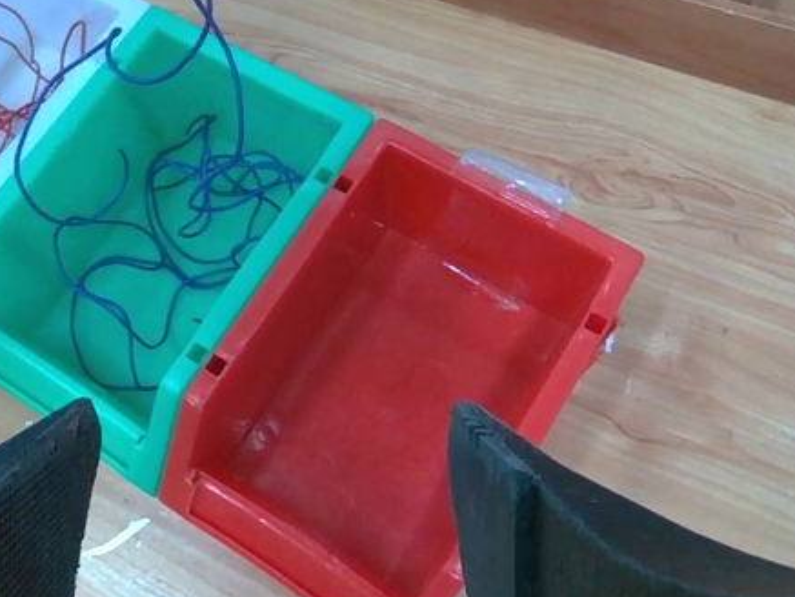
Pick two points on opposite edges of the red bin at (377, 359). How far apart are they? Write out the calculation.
True size ≈ 18.2 cm
Opposite edges: (272, 574), (509, 182)
Size in pixels = √((509 - 272)² + (574 - 182)²) = 458 px
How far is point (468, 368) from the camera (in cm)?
36.5
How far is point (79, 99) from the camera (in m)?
0.343
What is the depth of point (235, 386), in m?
0.313
